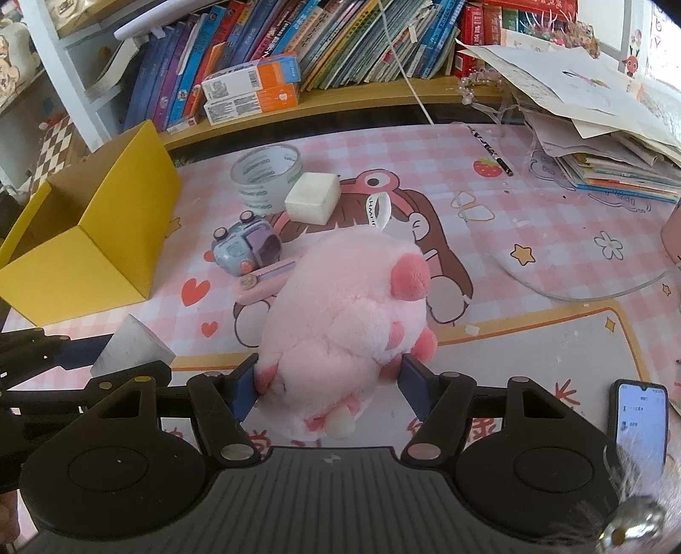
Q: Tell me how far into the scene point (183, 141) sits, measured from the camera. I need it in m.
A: About 0.451 m.
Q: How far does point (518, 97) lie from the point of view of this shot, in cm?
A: About 32.6 cm.
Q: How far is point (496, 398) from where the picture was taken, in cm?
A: About 8.1 cm.
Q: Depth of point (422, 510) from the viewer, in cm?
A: About 4.0 cm.
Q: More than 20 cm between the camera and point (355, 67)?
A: Yes.
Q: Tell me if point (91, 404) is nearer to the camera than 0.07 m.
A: No.
